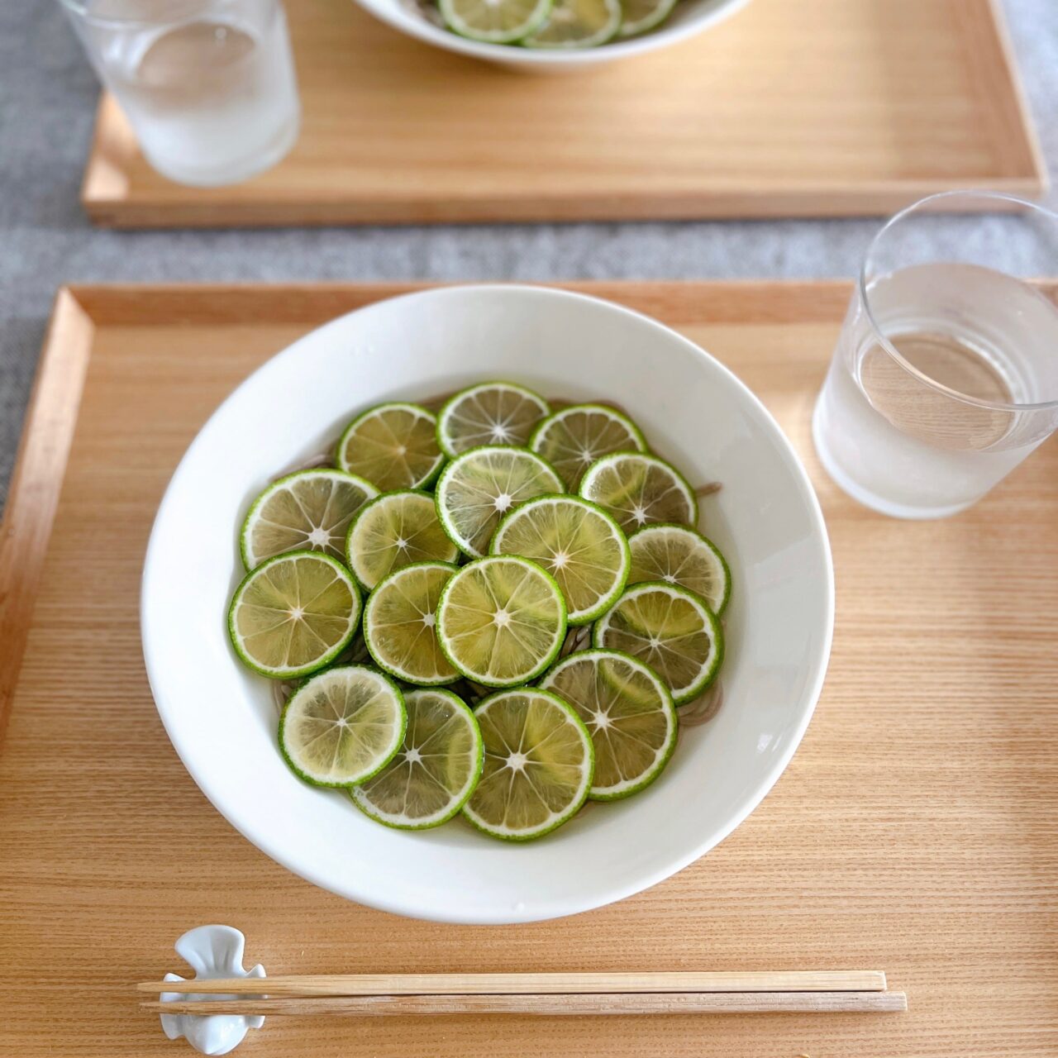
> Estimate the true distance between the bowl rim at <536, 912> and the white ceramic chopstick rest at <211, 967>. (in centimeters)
11.0 centimeters
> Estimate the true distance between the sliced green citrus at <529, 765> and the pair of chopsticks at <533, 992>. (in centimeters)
6.7 centimeters
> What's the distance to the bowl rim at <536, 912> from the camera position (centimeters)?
41.5 centimeters
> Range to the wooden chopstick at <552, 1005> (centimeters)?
44.0 centimeters
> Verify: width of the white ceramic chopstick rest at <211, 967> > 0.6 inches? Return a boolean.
true
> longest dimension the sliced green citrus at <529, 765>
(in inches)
1.8 inches
